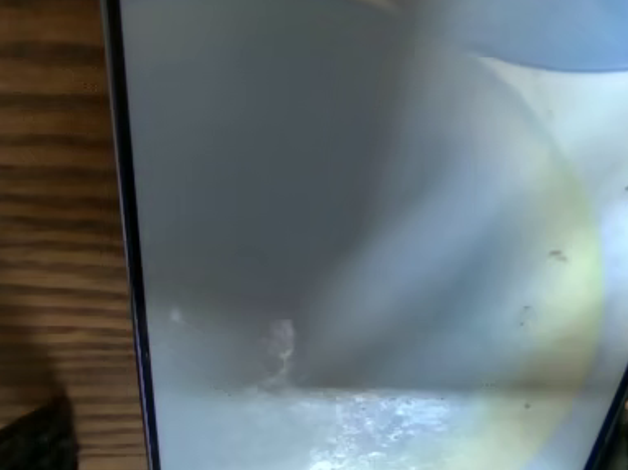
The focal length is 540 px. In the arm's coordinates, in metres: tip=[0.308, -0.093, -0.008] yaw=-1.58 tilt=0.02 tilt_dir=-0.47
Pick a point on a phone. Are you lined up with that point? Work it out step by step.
Phone: pixel (428, 130)
Where the gripper would land: (306, 436)
Error right in the image ≈ 0.014 m
Error up in the image ≈ 0.057 m
Image right, in the arm's axes = (cos(yaw), sin(yaw)) = (cos(-1.58), sin(-1.58)) = (-0.009, -1.000)
Image up, in the arm's axes = (-sin(yaw), cos(yaw)) = (1.000, -0.009)
Move = error right × image right + error up × image up = 0.014 × (-0.009, -1.000) + 0.057 × (1.000, -0.009) = (0.057, -0.015) m
New position = tip + move = (0.308, -0.093) + (0.057, -0.015) = (0.365, -0.108) m
Length of the move = √(0.057² + (-0.015)²) = 0.059 m
Lined up (within 0.02 m)? 0.059 ≥ 0.02, so no
